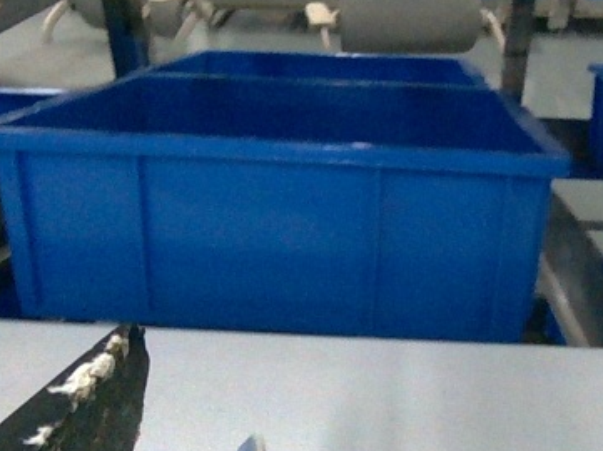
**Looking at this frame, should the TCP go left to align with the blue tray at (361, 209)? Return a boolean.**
true

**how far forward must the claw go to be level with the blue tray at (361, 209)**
0.37 metres

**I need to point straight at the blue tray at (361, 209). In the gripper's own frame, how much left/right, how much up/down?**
0.02 metres left / 0.21 metres down

